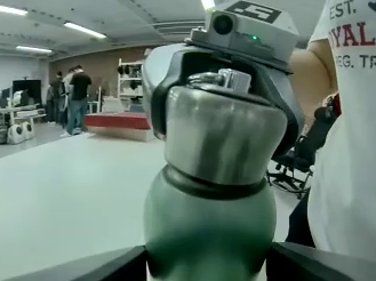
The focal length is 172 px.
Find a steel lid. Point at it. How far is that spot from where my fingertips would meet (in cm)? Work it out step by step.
Where the fingertips would meet: at (216, 241), depth ≈ 11.0 cm
Steel lid: at (220, 129), depth ≈ 6.7 cm
Ahead = object depth − fingertip depth = 6.7 − 11.0 = -4.3 cm
Right of the fingertips ≈ -0.2 cm
Down from the fingertips ≈ -6.6 cm
Distance = √(ahead² + right² + down²) = √((-4.3)² + (-0.2)² + (-6.6)²) = 7.9 cm
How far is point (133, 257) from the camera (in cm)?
8.5
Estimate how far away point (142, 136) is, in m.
0.505
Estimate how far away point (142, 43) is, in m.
4.003
